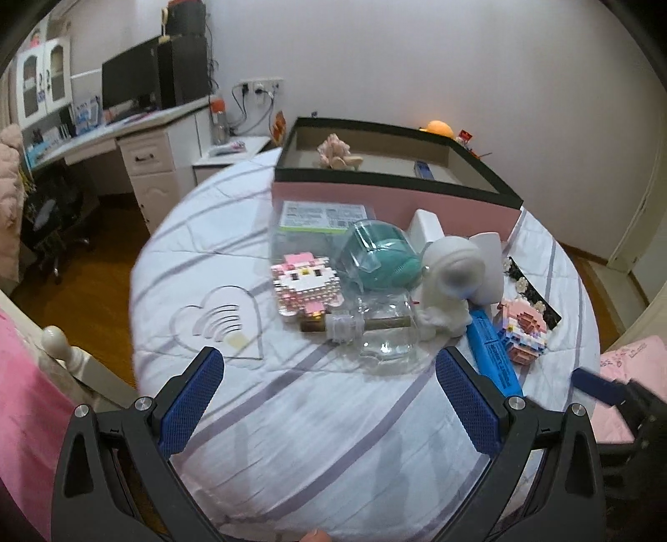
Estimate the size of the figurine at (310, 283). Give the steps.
Physical size ≈ 4.3 cm
Edge pixels: (275, 290), (339, 279)
Size in the image = sqrt((339 - 275)^2 + (290 - 279)^2) = 65 px
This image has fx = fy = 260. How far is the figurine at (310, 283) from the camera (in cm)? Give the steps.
Distance from the camera = focal length * physical size / size in the image = 260 * 4.3 / 65 = 17.2 cm
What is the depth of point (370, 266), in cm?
16.6
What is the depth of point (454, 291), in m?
0.150
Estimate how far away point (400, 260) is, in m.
0.169
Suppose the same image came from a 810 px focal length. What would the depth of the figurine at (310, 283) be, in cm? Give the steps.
Distance from the camera = focal length * physical size / size in the image = 810 * 4.3 / 65 = 53.6 cm
